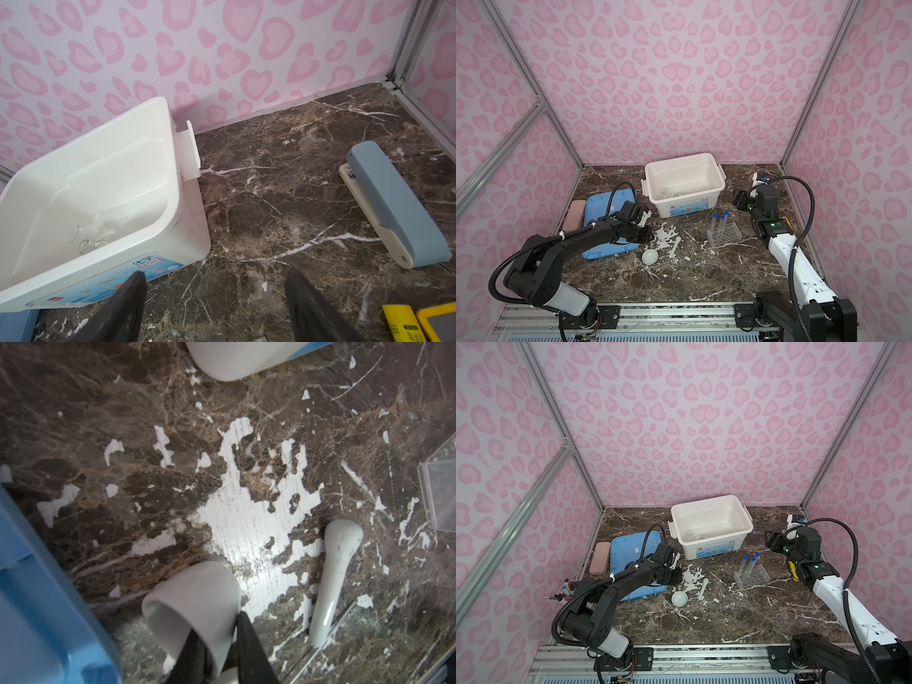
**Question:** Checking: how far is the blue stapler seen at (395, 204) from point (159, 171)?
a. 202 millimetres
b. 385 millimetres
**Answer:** b

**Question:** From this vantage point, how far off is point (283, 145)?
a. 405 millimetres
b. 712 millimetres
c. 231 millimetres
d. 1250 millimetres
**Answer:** a

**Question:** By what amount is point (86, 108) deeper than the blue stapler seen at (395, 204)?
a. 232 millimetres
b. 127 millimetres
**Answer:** a

